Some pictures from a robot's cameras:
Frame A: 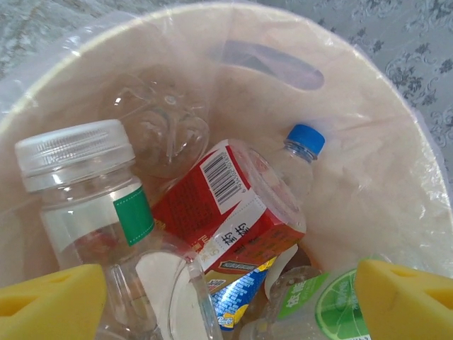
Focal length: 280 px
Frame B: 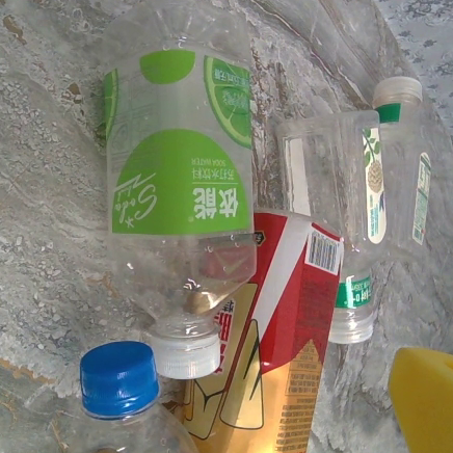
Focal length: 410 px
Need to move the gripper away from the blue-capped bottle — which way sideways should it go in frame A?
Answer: left
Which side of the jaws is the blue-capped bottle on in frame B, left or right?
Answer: left
